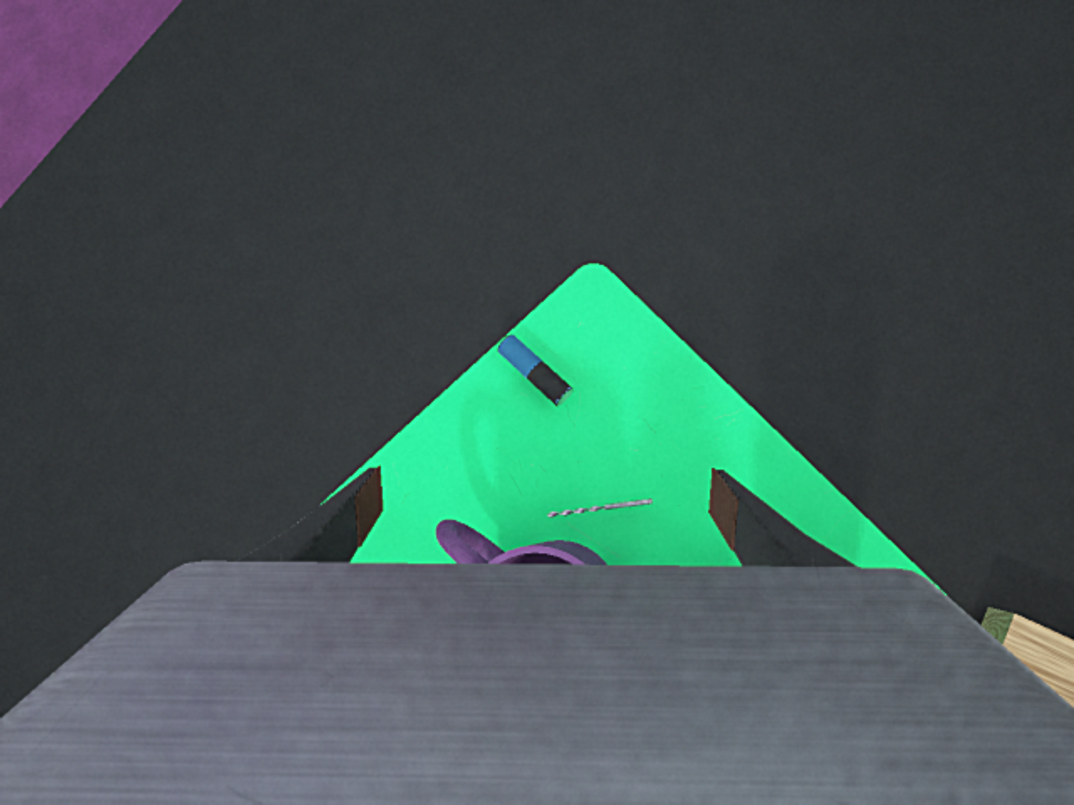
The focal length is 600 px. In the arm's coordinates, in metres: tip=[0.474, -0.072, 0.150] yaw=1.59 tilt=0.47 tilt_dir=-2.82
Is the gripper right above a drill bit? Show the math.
Drill bit: pixel (604, 507)
Going straight down, the gripper lands at: (594, 505)
Error right in the image ≈ 0.006 m
Error up in the image ≈ -0.001 m
Image right, in the arm's axes = (cos(yaw), sin(yaw)) = (cos(1.59), sin(1.59)) = (-0.019, 1.000)
Image up, in the arm's axes = (-sin(yaw), cos(yaw)) = (-1.000, -0.019)
Move = error right · image right + error up · image up = 0.006 · (-0.019, 1.000) + (-0.001) · (-1.000, -0.019) = (0.001, 0.006) m
Target = tip + move = (0.474, -0.072) + (0.001, 0.006) = (0.475, -0.066) m
Distance to move = √(0.001² + 0.006²) = 0.006 m
Lined up (within 0.02 m)? 0.006 < 0.02, so yes
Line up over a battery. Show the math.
Battery: pixel (534, 369)
Going straight down, the gripper lands at: (594, 505)
Error right in the image ≈ -0.034 m
Error up in the image ≈ 0.078 m
Image right, in the arm's axes = (cos(yaw), sin(yaw)) = (cos(1.59), sin(1.59)) = (-0.019, 1.000)
Image up, in the arm's axes = (-sin(yaw), cos(yaw)) = (-1.000, -0.019)
Move = error right · image right + error up · image up = -0.034 · (-0.019, 1.000) + 0.078 · (-1.000, -0.019) = (-0.077, -0.035) m
Target = tip + move = (0.474, -0.072) + (-0.077, -0.035) = (0.397, -0.107) m
Distance to move = √((-0.077)² + (-0.035)²) = 0.085 m
Lined up before the move (within 0.02 m)? 0.085 ≥ 0.02, so no
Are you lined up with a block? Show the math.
Block: pixel (1036, 649)
Going straight down, the gripper lands at: (594, 505)
Error right in the image ≈ 0.203 m
Error up in the image ≈ -0.065 m
Image right, in the arm's axes = (cos(yaw), sin(yaw)) = (cos(1.59), sin(1.59)) = (-0.019, 1.000)
Image up, in the arm's axes = (-sin(yaw), cos(yaw)) = (-1.000, -0.019)
Move = error right · image right + error up · image up = 0.203 · (-0.019, 1.000) + (-0.065) · (-1.000, -0.019) = (0.061, 0.204) m
Target = tip + move = (0.474, -0.072) + (0.061, 0.204) = (0.535, 0.132) m
Distance to move = √(0.061² + 0.204²) = 0.213 m
Lined up (within 0.02 m)? 0.213 ≥ 0.02, so no
